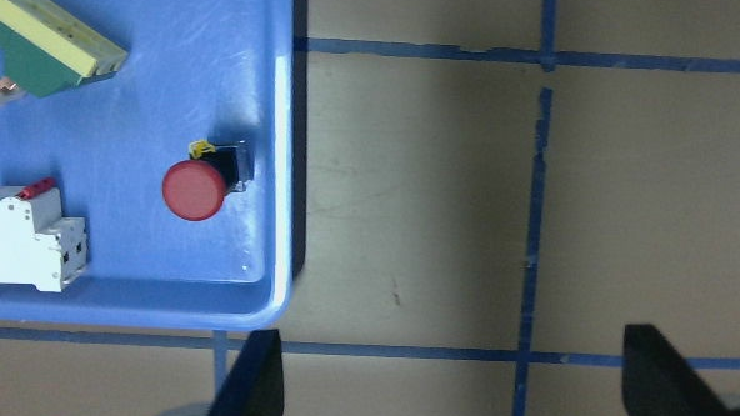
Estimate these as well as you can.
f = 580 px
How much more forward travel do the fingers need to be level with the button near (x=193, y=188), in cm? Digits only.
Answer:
19.6
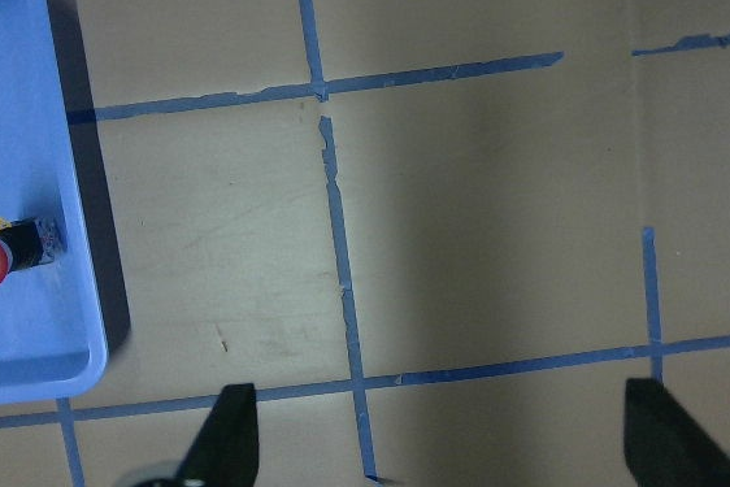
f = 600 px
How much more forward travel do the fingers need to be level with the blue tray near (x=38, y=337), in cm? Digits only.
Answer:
30.6
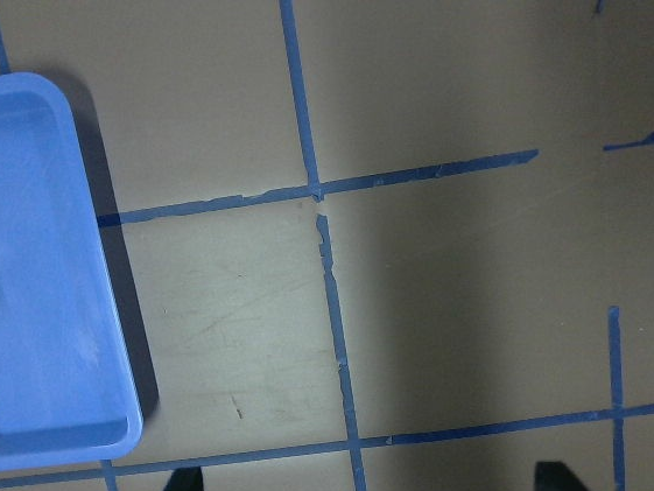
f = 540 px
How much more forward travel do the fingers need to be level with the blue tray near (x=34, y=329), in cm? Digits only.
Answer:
33.0
